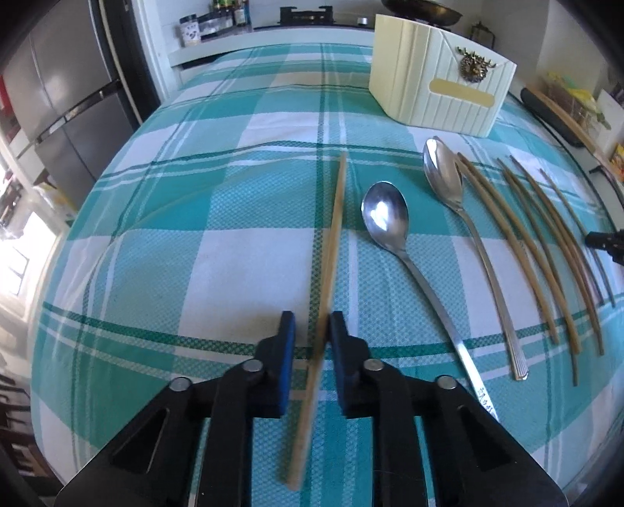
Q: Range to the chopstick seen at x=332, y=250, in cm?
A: 15.0
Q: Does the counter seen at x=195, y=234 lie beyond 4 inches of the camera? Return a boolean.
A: true
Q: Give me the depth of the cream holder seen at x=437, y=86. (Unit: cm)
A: 18.0
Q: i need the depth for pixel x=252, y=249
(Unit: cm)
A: 15.1
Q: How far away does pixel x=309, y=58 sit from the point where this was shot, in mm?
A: 383
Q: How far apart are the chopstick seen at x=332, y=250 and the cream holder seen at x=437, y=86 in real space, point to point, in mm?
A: 216
